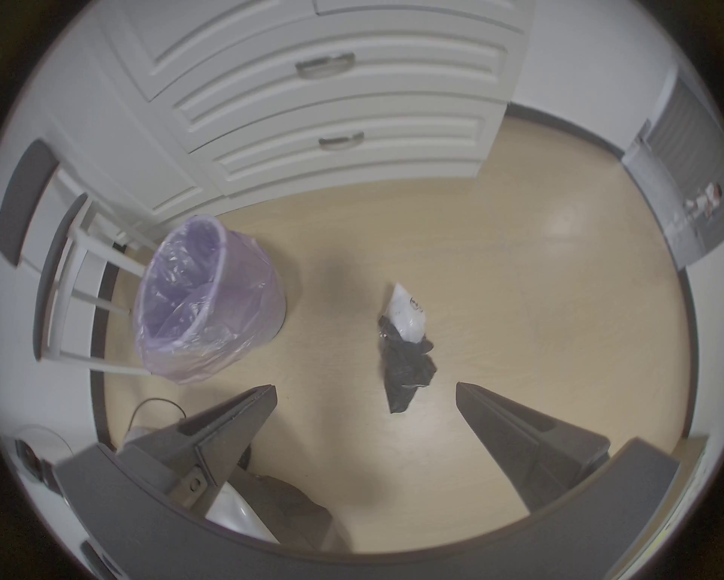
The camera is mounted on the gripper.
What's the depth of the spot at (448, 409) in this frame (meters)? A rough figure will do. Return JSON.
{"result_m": 0.34}

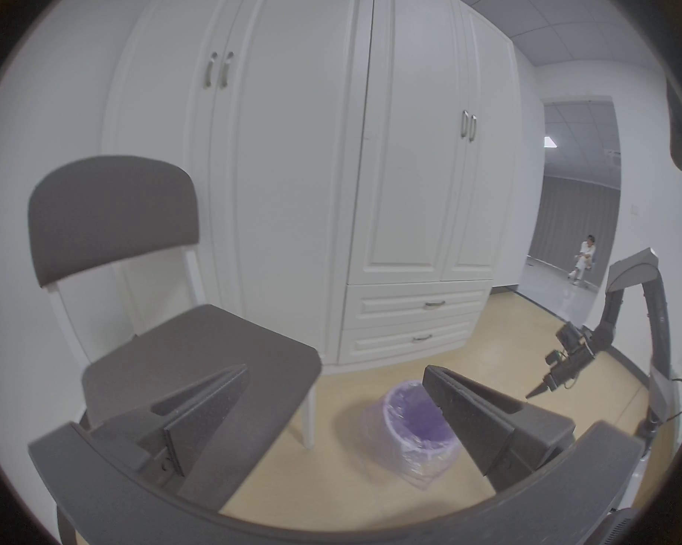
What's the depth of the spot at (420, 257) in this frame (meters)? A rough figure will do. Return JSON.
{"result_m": 0.66}

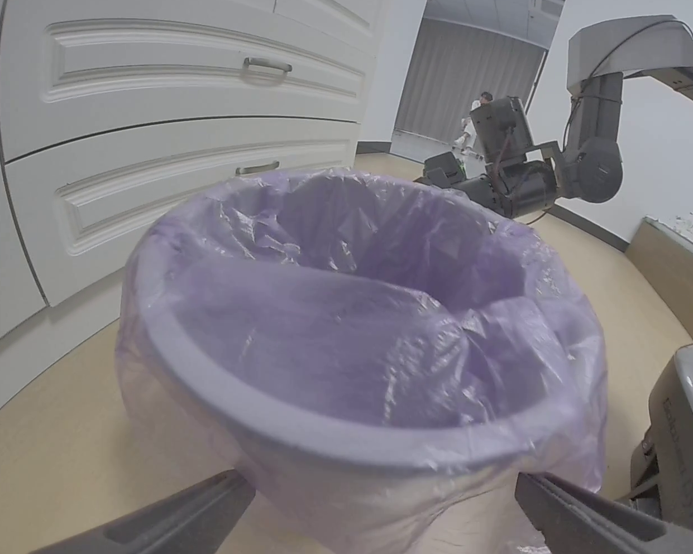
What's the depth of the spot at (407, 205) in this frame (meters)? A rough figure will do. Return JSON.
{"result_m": 0.24}

